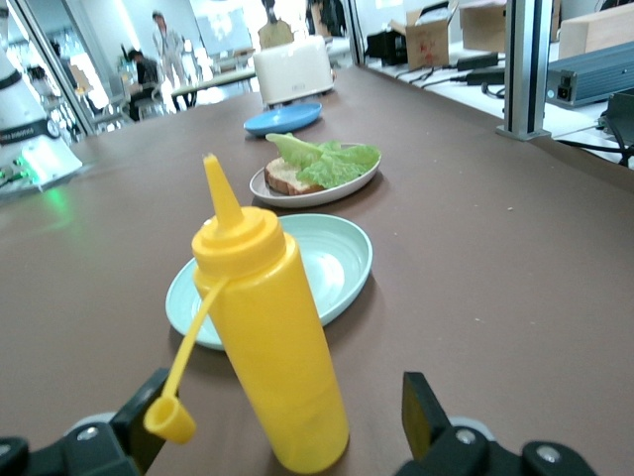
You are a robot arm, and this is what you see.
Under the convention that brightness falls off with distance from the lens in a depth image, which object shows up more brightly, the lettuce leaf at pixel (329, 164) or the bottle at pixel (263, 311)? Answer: the bottle
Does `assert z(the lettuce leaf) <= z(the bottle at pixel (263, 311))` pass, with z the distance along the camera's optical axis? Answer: no
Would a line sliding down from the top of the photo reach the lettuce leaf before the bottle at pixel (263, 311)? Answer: yes
